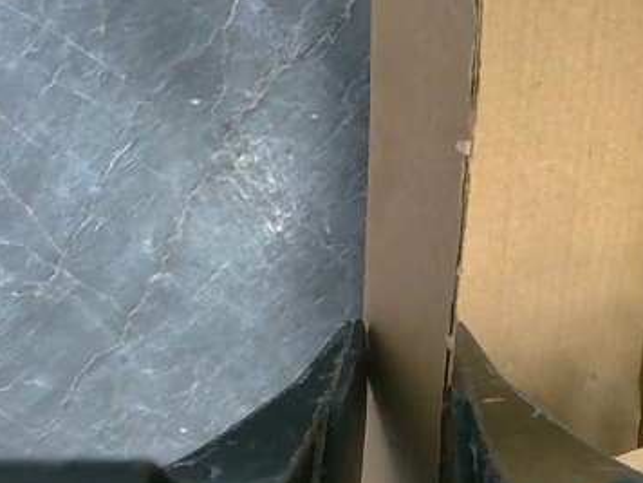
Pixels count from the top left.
Where along the depth axis is point (x=609, y=9), counting from the camera?
A) 236 mm B) 119 mm C) 85 mm D) 168 mm
D
For this image, determine the depth of point (x=441, y=94).
A) 238 mm B) 115 mm
B
How far is point (x=29, y=58) from where the picture was taken?
A) 361 mm B) 180 mm C) 726 mm
B
How much more remote from the camera is point (x=203, y=56) than point (x=374, y=377)?
24 mm
Does the camera see point (x=484, y=478) from a shorter distance than point (x=553, y=331)?
A) No B) Yes
B
How much is the distance from point (x=29, y=58) to point (x=553, y=331)?
A) 149 mm B) 321 mm C) 693 mm D) 1495 mm
A
If I drew a straight line from point (x=484, y=478) to point (x=374, y=377), how long would it be?
A) 377 mm B) 83 mm C) 177 mm
B
